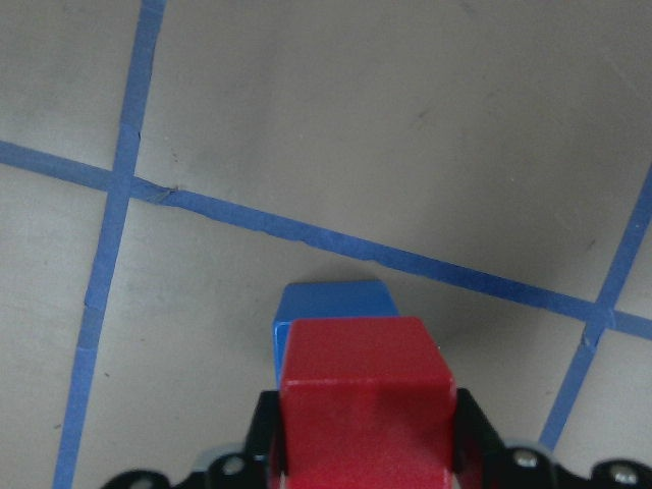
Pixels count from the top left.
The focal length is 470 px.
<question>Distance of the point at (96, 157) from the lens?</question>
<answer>214 mm</answer>
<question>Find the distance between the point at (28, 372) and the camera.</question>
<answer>235 mm</answer>
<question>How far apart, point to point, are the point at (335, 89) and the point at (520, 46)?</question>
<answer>82 mm</answer>
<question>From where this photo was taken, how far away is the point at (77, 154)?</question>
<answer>214 mm</answer>
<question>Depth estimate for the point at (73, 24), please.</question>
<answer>202 mm</answer>
